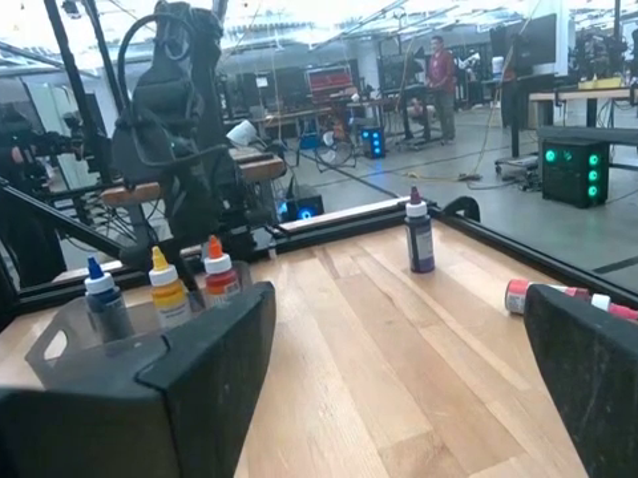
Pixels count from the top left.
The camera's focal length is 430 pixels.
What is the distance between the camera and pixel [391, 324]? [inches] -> ~18.8 in.
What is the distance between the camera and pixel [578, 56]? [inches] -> ~109.8 in.
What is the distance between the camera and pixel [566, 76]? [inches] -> ~114.0 in.
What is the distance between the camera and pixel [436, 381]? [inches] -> ~14.6 in.
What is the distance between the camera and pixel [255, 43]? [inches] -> ~168.3 in.
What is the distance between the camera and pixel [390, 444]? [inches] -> ~12.5 in.
